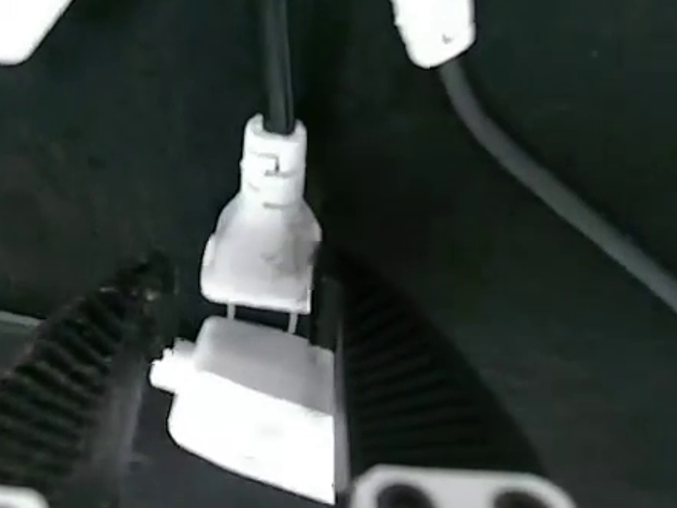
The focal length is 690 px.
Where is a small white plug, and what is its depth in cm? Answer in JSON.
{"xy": [252, 387], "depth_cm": 13.8}
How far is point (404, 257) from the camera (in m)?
0.14
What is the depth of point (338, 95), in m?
0.12
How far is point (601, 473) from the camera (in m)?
0.17
